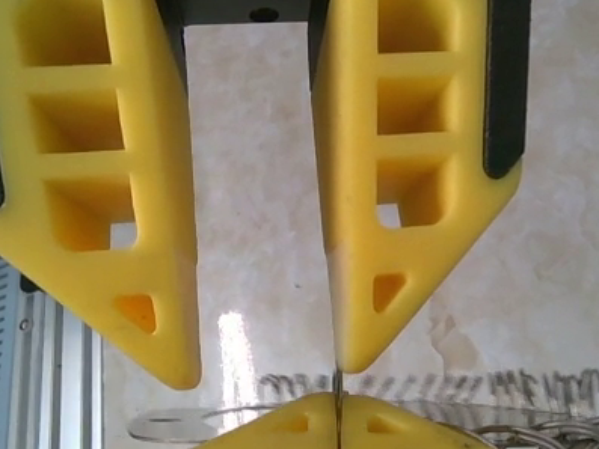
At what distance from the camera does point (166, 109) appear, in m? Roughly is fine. 0.09 m.
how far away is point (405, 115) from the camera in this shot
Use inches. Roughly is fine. Estimated at 4 in.
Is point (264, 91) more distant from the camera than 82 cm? No
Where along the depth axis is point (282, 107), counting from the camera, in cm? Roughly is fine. Somewhere near 54 cm.
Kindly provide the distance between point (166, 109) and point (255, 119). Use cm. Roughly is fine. Around 47 cm.
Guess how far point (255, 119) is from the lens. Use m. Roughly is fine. I'd estimate 0.55 m.
